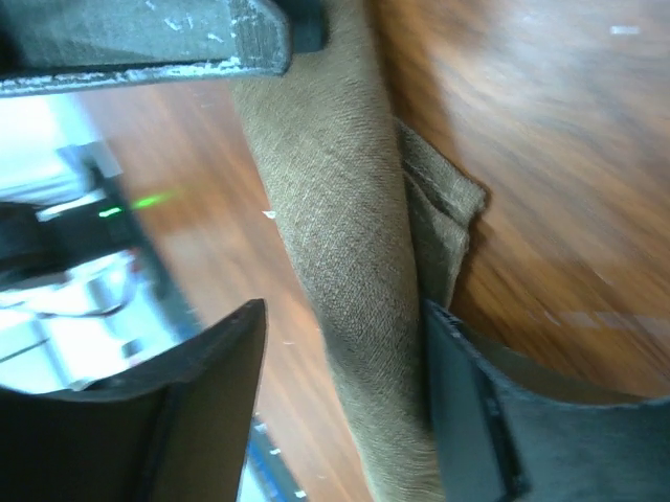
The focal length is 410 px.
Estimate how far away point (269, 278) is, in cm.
24.9
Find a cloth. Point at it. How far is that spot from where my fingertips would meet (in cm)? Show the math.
Where the fingertips would meet: at (339, 307), depth ≈ 14.9 cm
Cloth: at (321, 130), depth ≈ 12.4 cm
Forward = object depth − fingertip depth = 12.4 − 14.9 = -2.5 cm
Right of the fingertips ≈ -0.5 cm
Down from the fingertips ≈ -5.6 cm
Straight-line distance = √(forward² + right² + down²) = √((-2.5)² + (-0.5)² + (-5.6)²) = 6.2 cm
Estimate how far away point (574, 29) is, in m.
0.087
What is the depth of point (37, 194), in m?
0.717
